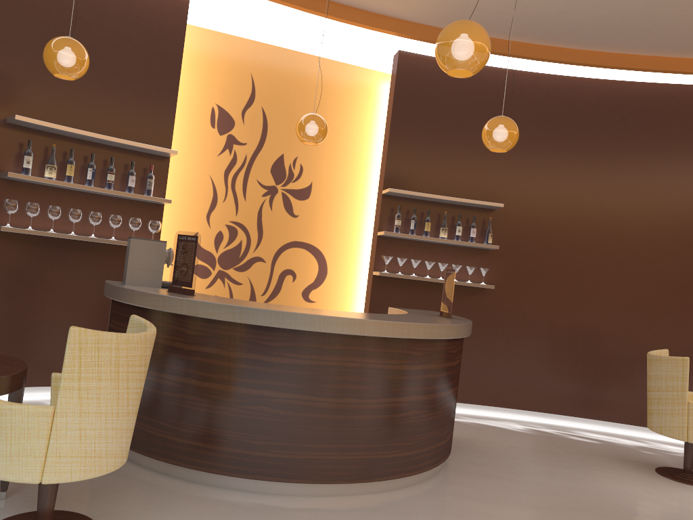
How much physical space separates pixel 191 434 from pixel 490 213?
4.18 meters

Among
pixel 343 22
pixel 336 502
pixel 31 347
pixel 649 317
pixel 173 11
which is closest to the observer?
pixel 336 502

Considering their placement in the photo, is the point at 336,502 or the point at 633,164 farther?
the point at 633,164

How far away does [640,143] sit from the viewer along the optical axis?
21.3 feet

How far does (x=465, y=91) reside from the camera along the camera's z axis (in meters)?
6.56

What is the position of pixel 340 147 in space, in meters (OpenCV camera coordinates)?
(-0.07, -1.31, 7.03)

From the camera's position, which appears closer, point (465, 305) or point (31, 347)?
point (31, 347)

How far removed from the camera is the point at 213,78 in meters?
6.51

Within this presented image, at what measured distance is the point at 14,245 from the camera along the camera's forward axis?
490 cm

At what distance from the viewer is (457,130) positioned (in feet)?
21.5

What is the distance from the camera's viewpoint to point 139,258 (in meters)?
4.26

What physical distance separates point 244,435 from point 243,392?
251 millimetres

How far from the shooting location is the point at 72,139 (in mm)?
5138

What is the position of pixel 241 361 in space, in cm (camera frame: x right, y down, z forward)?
(-62, 60, 356)

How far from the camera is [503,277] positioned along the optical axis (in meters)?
6.57

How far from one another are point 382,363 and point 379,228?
2.84 meters

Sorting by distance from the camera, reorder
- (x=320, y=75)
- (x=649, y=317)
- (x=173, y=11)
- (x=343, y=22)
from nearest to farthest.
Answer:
(x=173, y=11)
(x=343, y=22)
(x=649, y=317)
(x=320, y=75)

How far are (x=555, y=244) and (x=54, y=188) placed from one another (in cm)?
500

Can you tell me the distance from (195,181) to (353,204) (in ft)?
6.01

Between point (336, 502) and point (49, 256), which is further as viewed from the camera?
point (49, 256)

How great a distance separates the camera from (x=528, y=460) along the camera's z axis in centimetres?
497

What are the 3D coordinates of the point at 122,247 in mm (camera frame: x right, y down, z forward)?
(-2024, -113, 5431)

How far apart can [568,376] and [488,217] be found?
75.8 inches
